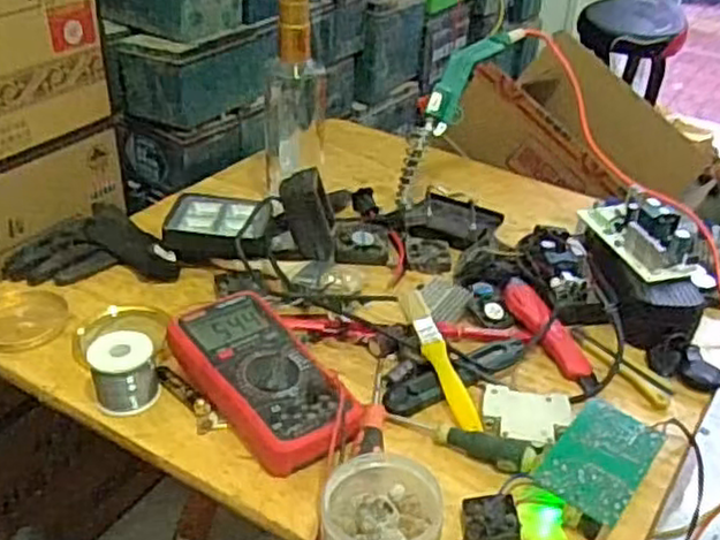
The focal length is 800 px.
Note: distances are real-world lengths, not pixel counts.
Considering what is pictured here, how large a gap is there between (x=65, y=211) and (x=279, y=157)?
26.4cm

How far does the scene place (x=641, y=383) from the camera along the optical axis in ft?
2.37

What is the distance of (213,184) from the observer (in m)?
1.03

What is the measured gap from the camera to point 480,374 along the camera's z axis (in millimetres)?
715

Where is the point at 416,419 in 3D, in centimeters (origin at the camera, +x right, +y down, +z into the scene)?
(5.0, 13.1, 69.3)

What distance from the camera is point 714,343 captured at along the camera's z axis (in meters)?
0.81

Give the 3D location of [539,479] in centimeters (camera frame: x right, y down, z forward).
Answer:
(13.7, 15.9, 59.7)

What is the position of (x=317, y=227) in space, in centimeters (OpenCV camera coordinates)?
(-4.4, -4.5, 85.0)

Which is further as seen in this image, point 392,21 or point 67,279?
point 392,21

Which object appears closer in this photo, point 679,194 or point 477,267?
point 477,267

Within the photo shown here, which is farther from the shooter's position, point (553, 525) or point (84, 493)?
point (84, 493)

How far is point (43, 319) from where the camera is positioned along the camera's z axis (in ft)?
2.59

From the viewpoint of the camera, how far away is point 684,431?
669 millimetres

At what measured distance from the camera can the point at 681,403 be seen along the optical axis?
0.71 metres

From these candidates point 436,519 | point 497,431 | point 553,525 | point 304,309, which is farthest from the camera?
point 304,309

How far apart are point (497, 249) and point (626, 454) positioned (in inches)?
11.29

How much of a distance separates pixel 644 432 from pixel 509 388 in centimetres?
12.1

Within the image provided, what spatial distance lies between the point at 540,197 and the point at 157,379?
1.840ft

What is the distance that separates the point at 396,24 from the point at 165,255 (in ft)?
2.37

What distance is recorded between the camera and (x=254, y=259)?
0.84m

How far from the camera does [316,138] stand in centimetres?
96.2

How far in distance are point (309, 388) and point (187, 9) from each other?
21.59 inches

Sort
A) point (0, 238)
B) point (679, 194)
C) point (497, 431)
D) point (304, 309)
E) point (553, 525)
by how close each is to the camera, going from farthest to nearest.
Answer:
point (679, 194) → point (0, 238) → point (304, 309) → point (497, 431) → point (553, 525)
